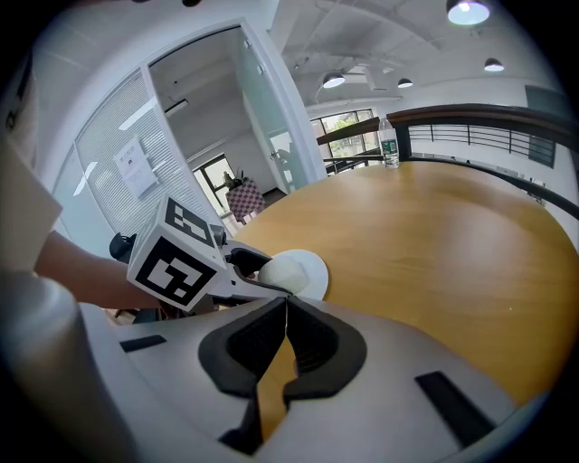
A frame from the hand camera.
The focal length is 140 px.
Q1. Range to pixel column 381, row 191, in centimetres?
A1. 35.3 cm.

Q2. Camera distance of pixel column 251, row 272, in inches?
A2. 8.9 in.

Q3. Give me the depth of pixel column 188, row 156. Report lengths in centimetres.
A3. 291.4 cm.

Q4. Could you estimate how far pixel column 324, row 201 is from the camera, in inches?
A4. 17.6 in.

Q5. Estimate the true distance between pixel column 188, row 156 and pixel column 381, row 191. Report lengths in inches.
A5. 169.7 in.

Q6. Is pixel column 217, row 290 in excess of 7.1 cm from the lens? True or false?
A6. True.

